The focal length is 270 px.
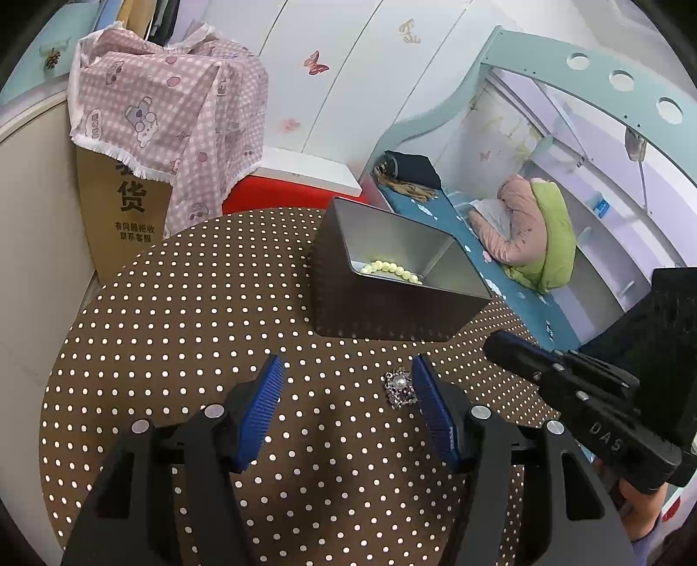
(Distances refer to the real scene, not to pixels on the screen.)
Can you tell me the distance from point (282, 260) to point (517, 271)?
1.426 m

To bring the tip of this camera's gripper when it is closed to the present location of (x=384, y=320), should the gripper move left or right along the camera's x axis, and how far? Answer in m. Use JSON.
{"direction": "right", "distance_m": 0.027}

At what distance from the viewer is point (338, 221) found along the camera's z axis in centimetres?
19.2

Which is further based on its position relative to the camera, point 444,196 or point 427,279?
point 444,196

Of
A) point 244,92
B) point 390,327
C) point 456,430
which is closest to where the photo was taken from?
point 456,430

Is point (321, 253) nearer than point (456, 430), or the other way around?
point (456, 430)

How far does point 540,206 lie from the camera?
1165mm

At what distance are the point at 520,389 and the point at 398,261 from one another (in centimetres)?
21.4

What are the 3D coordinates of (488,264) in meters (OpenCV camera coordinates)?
(0.718, -0.142, 1.248)

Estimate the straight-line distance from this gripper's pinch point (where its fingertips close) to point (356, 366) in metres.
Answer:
0.073

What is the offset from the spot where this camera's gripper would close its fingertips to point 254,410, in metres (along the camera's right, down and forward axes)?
(-0.031, 0.005, -0.050)

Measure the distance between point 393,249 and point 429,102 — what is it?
1.435 m

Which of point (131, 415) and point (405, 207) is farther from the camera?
point (405, 207)

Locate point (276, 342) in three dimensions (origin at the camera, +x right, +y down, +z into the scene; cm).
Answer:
(-5.1, 3.6, 18.5)

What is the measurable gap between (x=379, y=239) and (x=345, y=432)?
18.0 cm

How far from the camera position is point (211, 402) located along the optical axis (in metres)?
0.137

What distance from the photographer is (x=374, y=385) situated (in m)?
0.194

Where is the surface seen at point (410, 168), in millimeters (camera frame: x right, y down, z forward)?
(319, -644, 1278)

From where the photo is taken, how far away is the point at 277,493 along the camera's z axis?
0.382 feet

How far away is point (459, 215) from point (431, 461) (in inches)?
64.09

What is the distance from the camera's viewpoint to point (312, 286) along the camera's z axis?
22.7cm

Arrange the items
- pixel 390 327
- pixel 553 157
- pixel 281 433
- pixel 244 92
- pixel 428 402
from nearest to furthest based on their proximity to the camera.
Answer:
pixel 428 402 < pixel 281 433 < pixel 390 327 < pixel 244 92 < pixel 553 157

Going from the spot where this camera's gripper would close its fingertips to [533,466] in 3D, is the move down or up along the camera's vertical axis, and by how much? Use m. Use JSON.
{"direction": "down", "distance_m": 0.018}

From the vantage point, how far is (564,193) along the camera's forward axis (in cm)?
132.9

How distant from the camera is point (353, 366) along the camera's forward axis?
0.651 feet

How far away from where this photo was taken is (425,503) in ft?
0.456

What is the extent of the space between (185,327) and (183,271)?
5.3 cm
